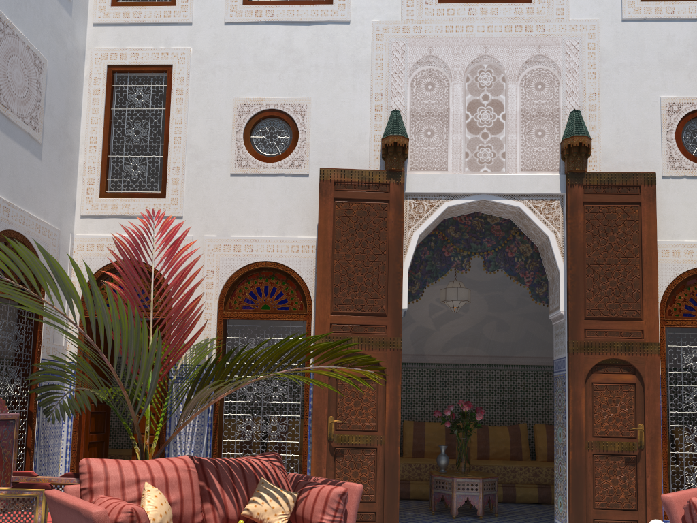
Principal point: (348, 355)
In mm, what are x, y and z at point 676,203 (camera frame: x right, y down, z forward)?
(2191, -1014, 3986)

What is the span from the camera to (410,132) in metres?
4.11

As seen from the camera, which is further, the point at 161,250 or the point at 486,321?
the point at 486,321

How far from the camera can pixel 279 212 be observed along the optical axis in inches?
162

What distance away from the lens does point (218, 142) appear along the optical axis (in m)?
4.17

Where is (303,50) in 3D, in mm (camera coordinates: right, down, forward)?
(-314, -2152, 4200)

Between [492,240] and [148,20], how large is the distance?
292cm

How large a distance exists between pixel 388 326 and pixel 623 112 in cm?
218

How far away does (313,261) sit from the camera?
406 centimetres

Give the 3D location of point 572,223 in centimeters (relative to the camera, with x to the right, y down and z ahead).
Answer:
(148, -87, 393)

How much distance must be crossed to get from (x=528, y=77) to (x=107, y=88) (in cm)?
296

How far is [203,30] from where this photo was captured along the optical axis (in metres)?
4.25

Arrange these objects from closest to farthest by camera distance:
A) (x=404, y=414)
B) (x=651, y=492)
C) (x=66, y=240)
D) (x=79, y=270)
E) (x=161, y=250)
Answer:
(x=79, y=270) → (x=161, y=250) → (x=651, y=492) → (x=66, y=240) → (x=404, y=414)

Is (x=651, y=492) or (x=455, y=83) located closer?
(x=651, y=492)

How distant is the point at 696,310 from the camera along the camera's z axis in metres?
3.93

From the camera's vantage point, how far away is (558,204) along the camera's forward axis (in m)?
4.01

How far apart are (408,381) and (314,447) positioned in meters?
2.58

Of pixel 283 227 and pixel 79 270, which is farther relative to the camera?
pixel 283 227

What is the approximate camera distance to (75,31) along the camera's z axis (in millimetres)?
4126

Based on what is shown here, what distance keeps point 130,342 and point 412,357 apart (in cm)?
381

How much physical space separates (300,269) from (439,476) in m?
1.99

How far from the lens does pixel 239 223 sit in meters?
4.11

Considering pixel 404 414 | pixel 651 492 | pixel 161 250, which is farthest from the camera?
pixel 404 414
